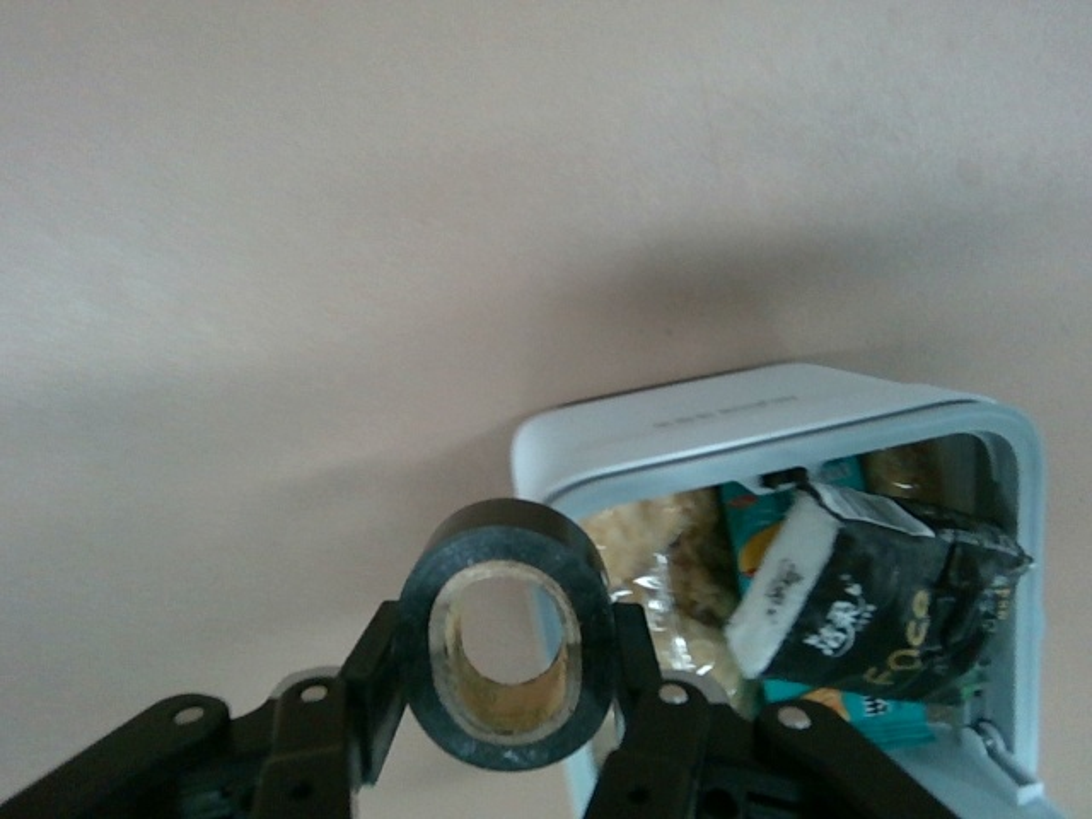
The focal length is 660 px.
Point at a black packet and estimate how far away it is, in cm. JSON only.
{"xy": [871, 596], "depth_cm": 18.3}
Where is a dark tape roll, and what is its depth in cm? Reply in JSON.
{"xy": [507, 635], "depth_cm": 30.6}
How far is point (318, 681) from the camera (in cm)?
11.9
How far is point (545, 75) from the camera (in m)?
0.26
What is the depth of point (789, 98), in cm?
27.1
